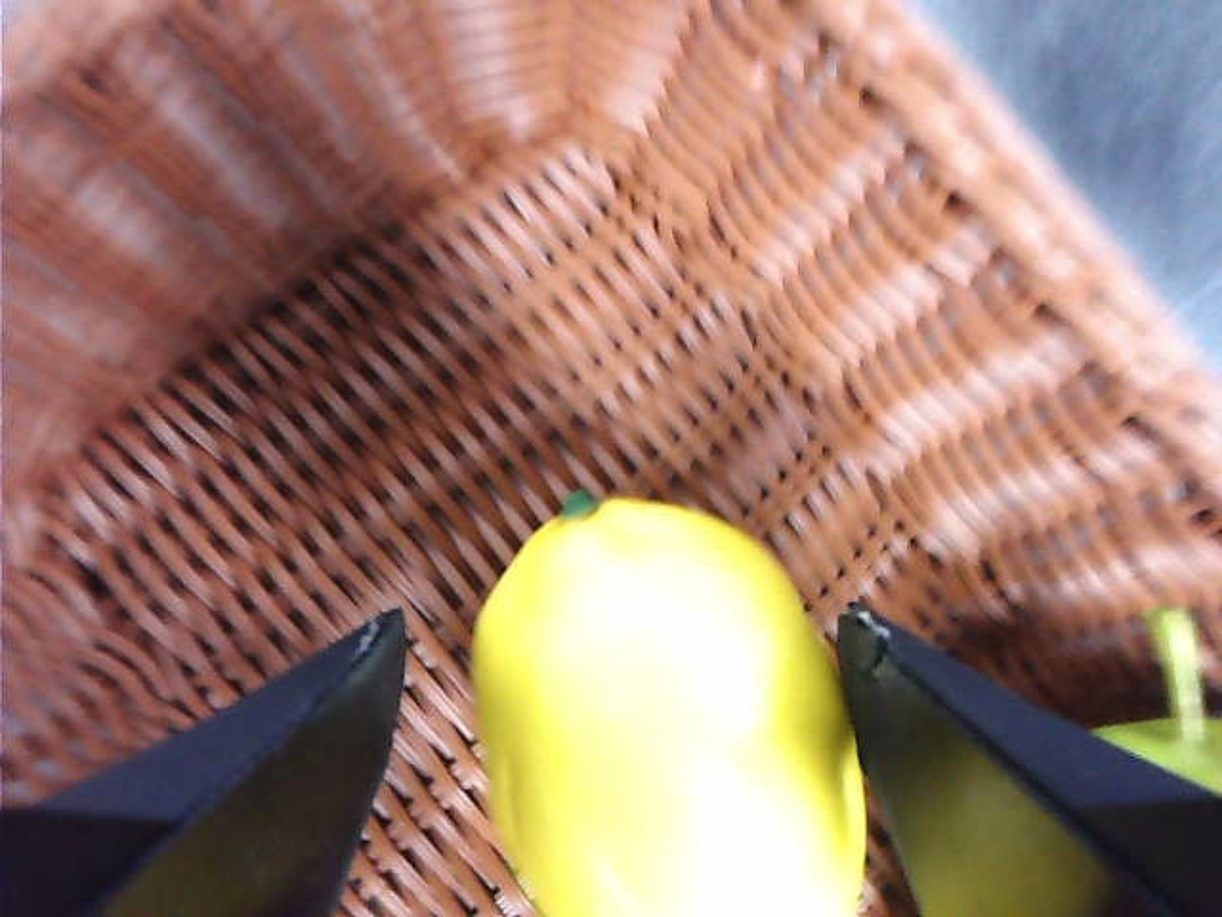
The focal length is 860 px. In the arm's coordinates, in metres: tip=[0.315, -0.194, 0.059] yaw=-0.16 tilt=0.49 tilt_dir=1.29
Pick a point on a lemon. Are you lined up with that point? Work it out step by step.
Lemon: at (659, 746)
Going straight down, the gripper lands at: (625, 634)
Gap right in the picture: about 0.003 m
Gap up in the picture: about -0.013 m
Picture right, in the arm's axes = (cos(yaw), sin(yaw)) = (cos(-0.16), sin(-0.16)) = (0.987, -0.159)
Picture up, in the arm's axes = (-sin(yaw), cos(yaw)) = (0.159, 0.987)
Move = gap right * picture right + gap up * picture up = 0.003 * (0.987, -0.159) + (-0.013) * (0.159, 0.987) = (0.001, -0.013) m
Goal = tip + move = (0.315, -0.194) + (0.001, -0.013) = (0.316, -0.207) m
Length of the move = sqrt(0.001^2 + (-0.013)^2) = 0.013 m
Lined up (within 0.02 m)? 0.013 < 0.02, so yes
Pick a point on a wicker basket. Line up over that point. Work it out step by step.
Wicker basket: at (802, 325)
Going straight down, the gripper lands at: (625, 634)
Gap right in the picture: about 0.037 m
Gap up in the picture: about 0.058 m
Picture right, in the arm's axes = (cos(yaw), sin(yaw)) = (cos(-0.16), sin(-0.16)) = (0.987, -0.159)
Picture up, in the arm's axes = (-sin(yaw), cos(yaw)) = (0.159, 0.987)
Move = gap right * picture right + gap up * picture up = 0.037 * (0.987, -0.159) + 0.058 * (0.159, 0.987) = (0.046, 0.051) m
Goal = tip + move = (0.315, -0.194) + (0.046, 0.051) = (0.361, -0.143) m
Length of the move = sqrt(0.046^2 + 0.051^2) = 0.069 m
Lined up before moving (within 0.02 m)? 0.069 >= 0.02, so no
